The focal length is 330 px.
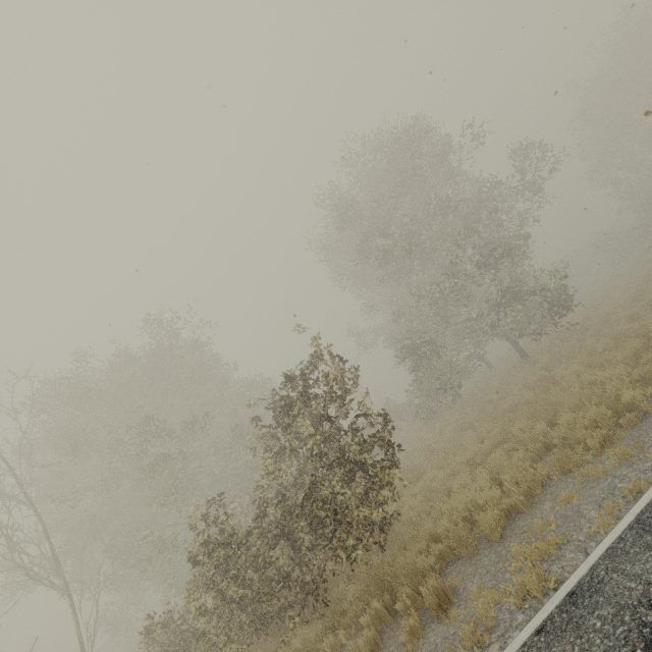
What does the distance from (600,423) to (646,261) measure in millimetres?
26987

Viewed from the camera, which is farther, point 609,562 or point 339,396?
point 339,396

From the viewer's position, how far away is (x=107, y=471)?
1628 centimetres

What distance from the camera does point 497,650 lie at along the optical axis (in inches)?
158

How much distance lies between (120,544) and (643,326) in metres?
24.5

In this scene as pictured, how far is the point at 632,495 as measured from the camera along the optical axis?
477 cm

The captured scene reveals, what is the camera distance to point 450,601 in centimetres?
539

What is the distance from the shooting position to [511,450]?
9.57 m

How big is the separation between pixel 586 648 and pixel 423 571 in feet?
11.3

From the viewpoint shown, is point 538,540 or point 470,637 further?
point 538,540

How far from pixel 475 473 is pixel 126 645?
27893 mm

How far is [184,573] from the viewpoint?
18.3m

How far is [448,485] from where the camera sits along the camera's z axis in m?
9.62

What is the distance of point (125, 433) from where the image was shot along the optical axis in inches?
653

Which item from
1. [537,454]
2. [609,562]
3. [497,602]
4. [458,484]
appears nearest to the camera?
[609,562]

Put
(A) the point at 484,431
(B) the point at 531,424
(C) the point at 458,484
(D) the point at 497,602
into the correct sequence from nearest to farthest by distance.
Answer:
(D) the point at 497,602
(C) the point at 458,484
(B) the point at 531,424
(A) the point at 484,431

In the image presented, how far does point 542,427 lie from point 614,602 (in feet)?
20.0

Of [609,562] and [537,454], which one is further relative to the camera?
[537,454]

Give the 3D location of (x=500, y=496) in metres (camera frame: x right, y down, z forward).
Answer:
(4.00, 3.91, 7.47)

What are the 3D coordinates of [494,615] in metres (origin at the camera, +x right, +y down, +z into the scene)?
(2.37, 4.07, 4.57)

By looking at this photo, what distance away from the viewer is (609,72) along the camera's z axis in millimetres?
28438

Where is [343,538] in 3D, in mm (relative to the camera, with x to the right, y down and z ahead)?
(385, 4589, 7043)

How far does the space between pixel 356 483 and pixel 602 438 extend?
5091mm
